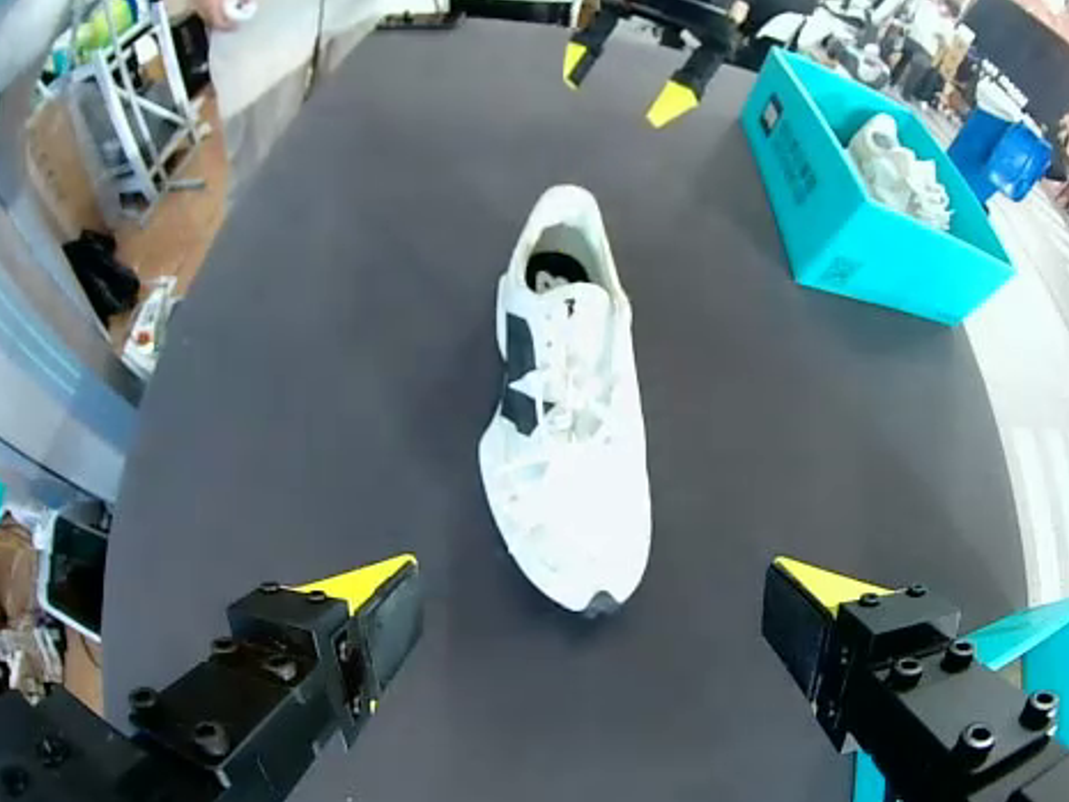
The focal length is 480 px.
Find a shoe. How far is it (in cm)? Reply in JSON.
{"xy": [568, 407], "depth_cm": 29.1}
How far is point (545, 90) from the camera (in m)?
0.589
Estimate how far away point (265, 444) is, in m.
0.312
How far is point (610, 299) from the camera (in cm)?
31.7
